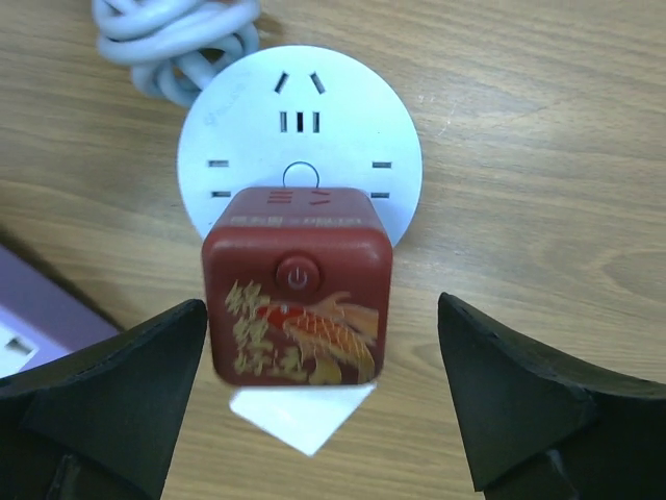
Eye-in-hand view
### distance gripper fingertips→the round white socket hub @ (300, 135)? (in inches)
It's 2.6 inches.

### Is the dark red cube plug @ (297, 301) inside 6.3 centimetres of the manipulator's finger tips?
yes

